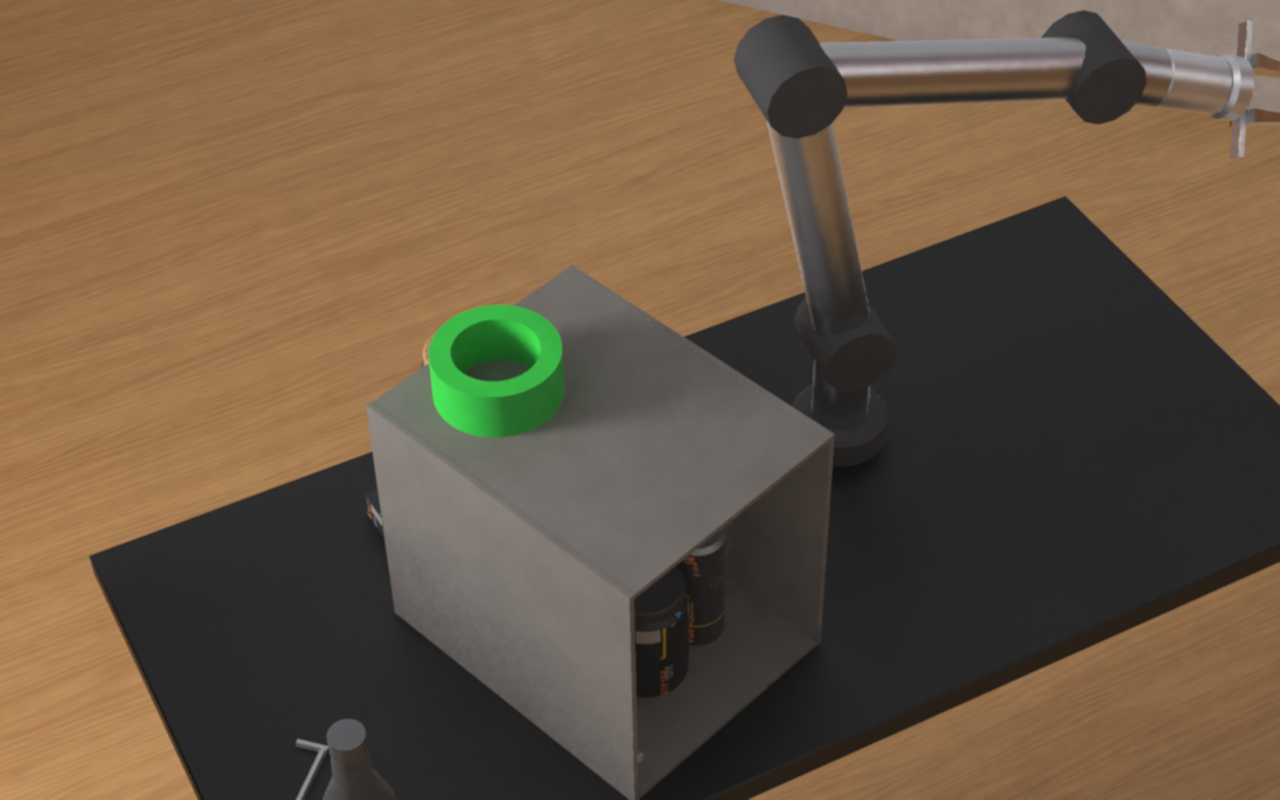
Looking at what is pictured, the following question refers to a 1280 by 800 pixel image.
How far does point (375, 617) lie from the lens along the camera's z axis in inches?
83.58

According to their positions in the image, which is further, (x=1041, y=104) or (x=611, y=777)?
(x=1041, y=104)

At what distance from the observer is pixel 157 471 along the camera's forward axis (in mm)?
3522

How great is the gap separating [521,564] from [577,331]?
0.758ft

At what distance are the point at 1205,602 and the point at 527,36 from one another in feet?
5.75

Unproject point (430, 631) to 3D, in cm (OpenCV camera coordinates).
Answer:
(-19.3, 21.4, 209.1)

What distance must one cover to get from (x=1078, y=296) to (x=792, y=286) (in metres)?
1.40

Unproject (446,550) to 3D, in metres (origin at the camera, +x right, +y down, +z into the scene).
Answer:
(-0.168, 0.131, 1.972)

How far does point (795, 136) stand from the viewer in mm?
1935

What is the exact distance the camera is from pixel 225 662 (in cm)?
208.7

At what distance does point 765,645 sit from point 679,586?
0.15 m

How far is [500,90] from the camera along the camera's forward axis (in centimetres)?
419.9

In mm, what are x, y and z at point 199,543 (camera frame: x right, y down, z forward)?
(-426, 139, 2191)

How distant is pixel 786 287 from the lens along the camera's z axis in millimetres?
3804

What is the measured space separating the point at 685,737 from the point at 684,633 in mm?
93

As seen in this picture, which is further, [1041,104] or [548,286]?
[1041,104]

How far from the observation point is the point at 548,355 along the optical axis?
1903 mm

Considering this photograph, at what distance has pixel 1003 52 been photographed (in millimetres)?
2022

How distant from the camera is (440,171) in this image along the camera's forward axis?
4.03 meters

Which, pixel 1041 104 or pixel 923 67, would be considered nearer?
pixel 923 67

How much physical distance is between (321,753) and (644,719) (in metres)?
0.29
